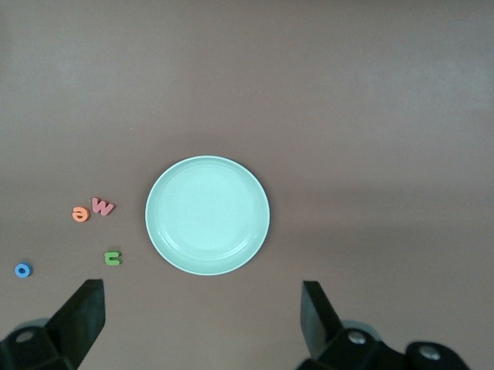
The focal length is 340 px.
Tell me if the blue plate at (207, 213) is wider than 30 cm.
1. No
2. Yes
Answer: 1. No
